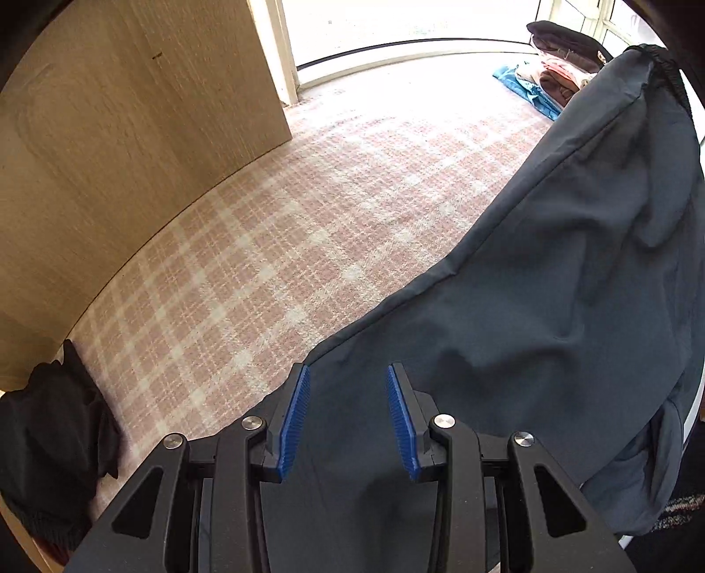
Is it the spot at (x=375, y=243) or the spot at (x=346, y=132) that's farther from the camera? Tell me briefly.
The spot at (x=346, y=132) sits farther back.
In three-dimensional space, how far apart are the pink plaid cover at (x=287, y=247) and the spot at (x=346, y=132)? Tell me briefly.
Around 5in.
Tell me which of the spot at (x=269, y=448) and the pink plaid cover at (x=287, y=247) sits nearer to the lens. Tell me briefly.
The spot at (x=269, y=448) is nearer.
Please report the distance between the lens and the spot at (x=484, y=94). Tell me briefly.
I'd estimate 9in.
How far is the spot at (x=201, y=132) from me, looking through this camera? Tell me briefly.
7in, roughly.
Say the depth of the spot at (x=402, y=190). Tell me briefly.
7in or so.
How much distance lies between the spot at (x=304, y=232) and the spot at (x=484, y=94), point to point? Tell me briefly.
Around 11in.
